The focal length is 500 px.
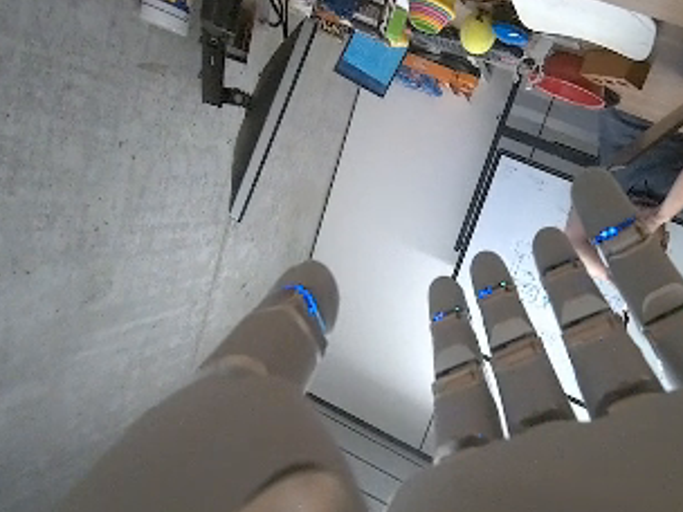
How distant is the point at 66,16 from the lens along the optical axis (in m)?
1.130

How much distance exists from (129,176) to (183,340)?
0.655 m

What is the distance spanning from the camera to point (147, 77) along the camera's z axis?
1350mm

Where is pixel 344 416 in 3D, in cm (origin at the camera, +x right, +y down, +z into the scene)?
(3.0, 77.7, 257.7)

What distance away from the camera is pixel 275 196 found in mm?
2108

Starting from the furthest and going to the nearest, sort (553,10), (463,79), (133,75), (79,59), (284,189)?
(284,189) → (463,79) → (133,75) → (79,59) → (553,10)

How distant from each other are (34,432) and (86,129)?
0.731 meters

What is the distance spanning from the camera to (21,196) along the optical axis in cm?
115.9

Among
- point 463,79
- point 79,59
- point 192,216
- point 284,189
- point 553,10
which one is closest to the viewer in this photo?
point 553,10

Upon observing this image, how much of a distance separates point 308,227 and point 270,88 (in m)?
1.492

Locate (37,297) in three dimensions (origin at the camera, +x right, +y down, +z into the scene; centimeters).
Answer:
(-69.2, 9.6, 127.0)

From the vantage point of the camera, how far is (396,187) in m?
2.410

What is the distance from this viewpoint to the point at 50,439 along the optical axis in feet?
4.743

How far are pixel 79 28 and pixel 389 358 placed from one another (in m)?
1.807

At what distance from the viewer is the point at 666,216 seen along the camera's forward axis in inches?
52.05

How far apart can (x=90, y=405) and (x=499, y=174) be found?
5.284ft

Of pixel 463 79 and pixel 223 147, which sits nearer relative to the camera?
pixel 223 147

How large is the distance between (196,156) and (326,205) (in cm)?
103.5

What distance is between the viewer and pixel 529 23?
0.768m

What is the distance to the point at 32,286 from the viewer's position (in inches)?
49.25

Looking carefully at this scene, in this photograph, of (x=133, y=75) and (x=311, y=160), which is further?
(x=311, y=160)

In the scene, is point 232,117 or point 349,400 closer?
point 232,117

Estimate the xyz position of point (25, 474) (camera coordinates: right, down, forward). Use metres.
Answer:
(-0.818, 0.538, 1.414)
